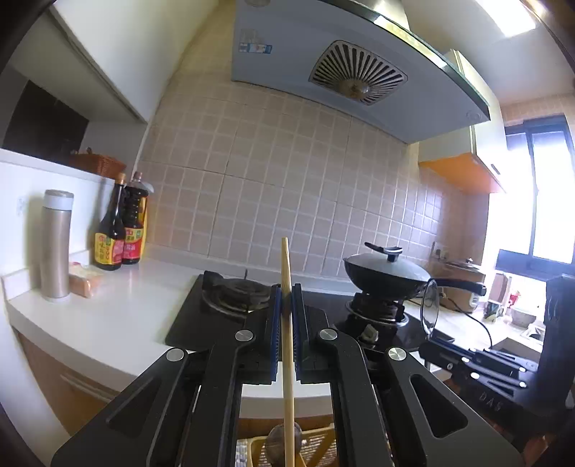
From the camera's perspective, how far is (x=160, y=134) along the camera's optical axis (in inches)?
26.76

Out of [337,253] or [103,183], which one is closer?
[103,183]

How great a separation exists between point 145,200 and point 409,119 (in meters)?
1.07

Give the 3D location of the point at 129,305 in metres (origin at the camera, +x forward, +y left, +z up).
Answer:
(0.345, 0.319, -0.136)

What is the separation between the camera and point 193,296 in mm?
492

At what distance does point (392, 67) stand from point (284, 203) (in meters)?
0.64

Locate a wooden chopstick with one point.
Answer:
[288,344]

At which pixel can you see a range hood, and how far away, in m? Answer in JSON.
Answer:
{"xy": [359, 71], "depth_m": 0.549}

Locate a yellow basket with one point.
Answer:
(315, 449)

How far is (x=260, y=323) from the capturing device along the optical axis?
9.1 cm

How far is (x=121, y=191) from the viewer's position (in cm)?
47.9

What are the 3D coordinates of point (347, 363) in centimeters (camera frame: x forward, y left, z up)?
(6.4, -2.0, -4.3)

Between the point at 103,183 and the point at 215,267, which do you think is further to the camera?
the point at 215,267

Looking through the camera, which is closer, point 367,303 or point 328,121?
point 367,303

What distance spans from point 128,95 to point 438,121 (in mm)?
1118

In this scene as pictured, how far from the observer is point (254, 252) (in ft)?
2.68

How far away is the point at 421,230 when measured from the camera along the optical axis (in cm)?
100.0

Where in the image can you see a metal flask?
(55, 244)

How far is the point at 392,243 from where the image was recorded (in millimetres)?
961

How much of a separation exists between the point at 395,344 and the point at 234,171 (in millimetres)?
749

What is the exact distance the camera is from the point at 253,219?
2.636 ft
